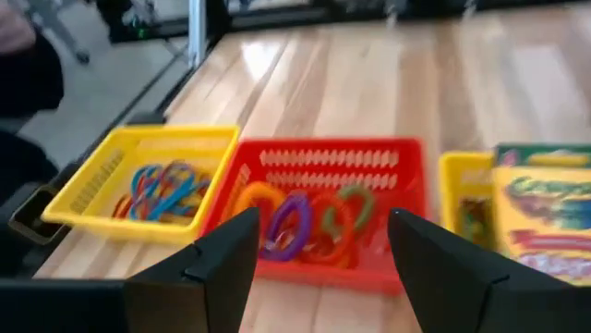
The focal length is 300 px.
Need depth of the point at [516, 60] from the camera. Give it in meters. About 0.350 meters
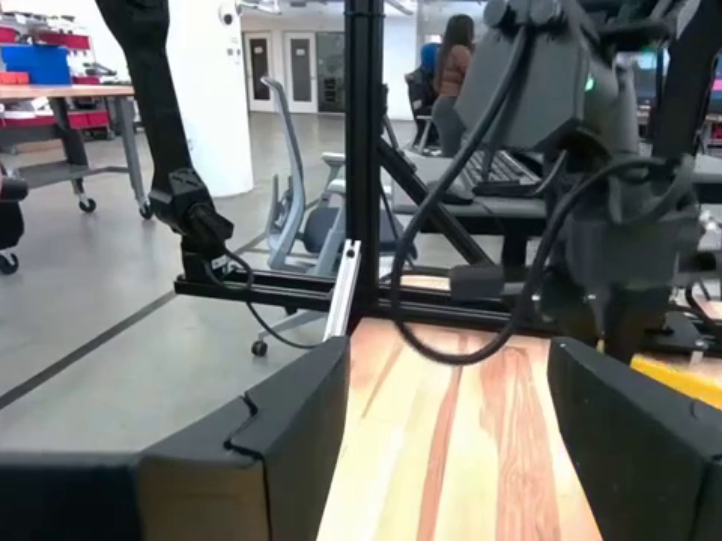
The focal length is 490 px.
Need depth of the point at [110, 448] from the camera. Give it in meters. About 1.626 meters
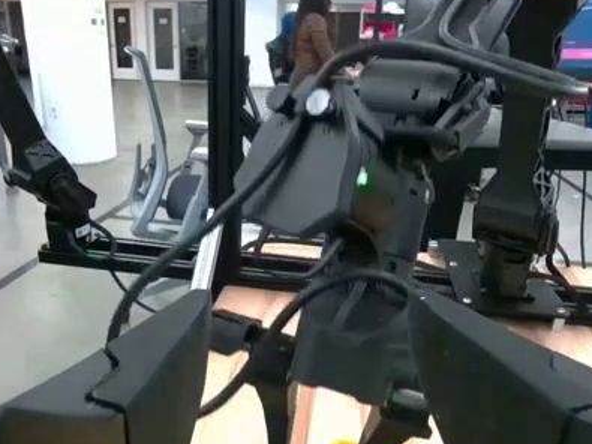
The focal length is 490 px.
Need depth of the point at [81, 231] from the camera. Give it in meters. About 0.692 meters
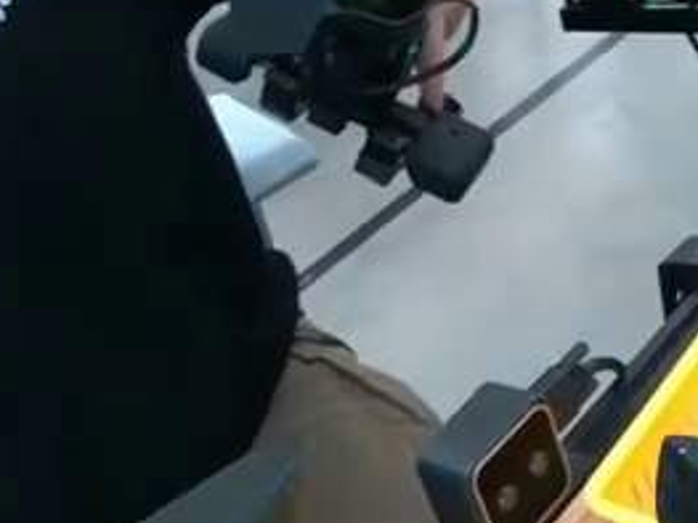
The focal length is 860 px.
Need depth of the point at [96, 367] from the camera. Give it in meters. About 0.477 meters
